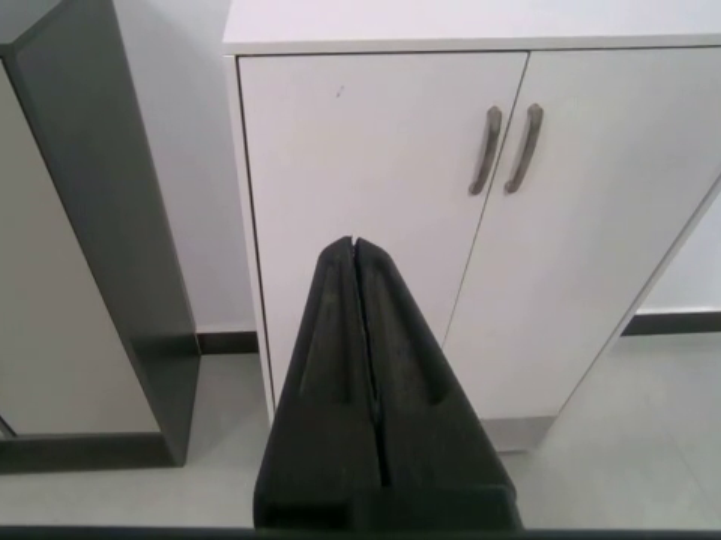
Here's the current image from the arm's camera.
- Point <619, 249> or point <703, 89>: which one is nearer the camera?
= point <703, 89>
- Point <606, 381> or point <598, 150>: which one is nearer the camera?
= point <598, 150>
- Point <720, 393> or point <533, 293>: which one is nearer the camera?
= point <533, 293>
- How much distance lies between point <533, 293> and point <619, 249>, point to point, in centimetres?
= 10.6
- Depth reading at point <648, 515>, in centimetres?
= 94.3
